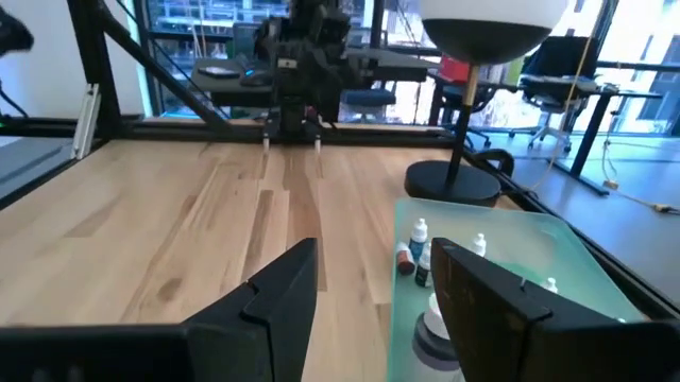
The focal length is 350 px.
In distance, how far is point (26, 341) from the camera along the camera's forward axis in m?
0.035

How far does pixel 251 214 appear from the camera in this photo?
46.8 centimetres

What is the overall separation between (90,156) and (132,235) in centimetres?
29.9

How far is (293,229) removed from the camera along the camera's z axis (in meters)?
0.443

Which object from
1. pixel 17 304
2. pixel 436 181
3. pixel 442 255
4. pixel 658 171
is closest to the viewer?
pixel 442 255

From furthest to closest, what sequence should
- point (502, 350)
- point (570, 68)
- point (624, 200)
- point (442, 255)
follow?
point (570, 68) > point (624, 200) > point (442, 255) > point (502, 350)

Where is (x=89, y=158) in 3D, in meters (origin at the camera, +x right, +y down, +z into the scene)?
(-0.443, -0.058, 0.592)

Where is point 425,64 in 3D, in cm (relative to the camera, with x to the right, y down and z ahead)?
(26.7, -43.0, 115.6)

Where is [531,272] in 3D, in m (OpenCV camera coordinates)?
(0.209, 0.090, 0.387)

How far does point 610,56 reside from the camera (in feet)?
11.662

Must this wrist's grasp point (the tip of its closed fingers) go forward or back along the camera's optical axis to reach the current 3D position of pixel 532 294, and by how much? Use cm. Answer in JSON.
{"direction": "back", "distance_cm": 4.1}

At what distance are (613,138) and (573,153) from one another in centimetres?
105.6

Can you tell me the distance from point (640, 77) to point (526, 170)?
1.933 m

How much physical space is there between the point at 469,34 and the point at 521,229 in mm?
245

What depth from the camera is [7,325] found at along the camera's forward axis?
284mm

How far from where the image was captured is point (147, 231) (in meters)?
0.415

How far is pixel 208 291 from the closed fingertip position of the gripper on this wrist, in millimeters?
280

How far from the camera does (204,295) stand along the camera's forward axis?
1.082 feet

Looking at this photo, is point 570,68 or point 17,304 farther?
point 570,68

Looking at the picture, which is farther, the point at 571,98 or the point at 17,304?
the point at 571,98

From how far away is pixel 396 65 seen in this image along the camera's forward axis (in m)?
1.114

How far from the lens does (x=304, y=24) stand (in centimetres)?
56.7

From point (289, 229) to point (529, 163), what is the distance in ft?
11.314

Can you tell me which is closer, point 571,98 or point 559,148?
point 571,98

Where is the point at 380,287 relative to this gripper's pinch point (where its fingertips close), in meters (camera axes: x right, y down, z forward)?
(0.026, 0.080, 0.249)

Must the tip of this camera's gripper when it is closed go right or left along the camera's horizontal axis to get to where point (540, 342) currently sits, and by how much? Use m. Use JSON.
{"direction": "right", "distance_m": 0.021}

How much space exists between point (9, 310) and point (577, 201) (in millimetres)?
3107
